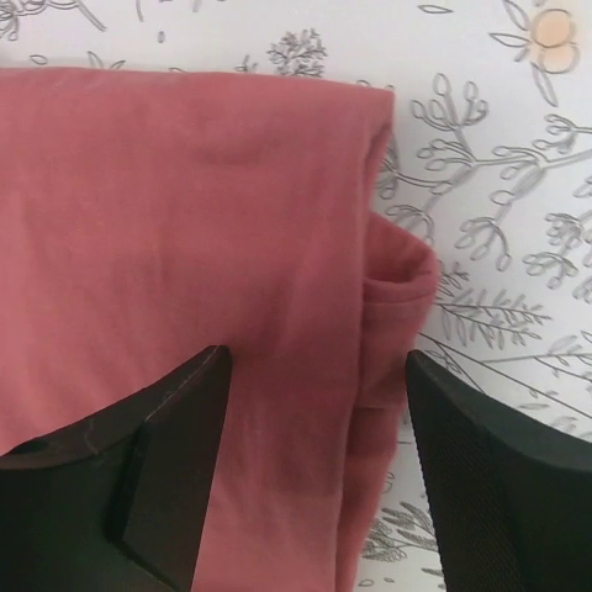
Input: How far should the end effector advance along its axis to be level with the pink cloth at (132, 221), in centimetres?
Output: around 3.4 cm
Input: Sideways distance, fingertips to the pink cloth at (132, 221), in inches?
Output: left: 2.3 in
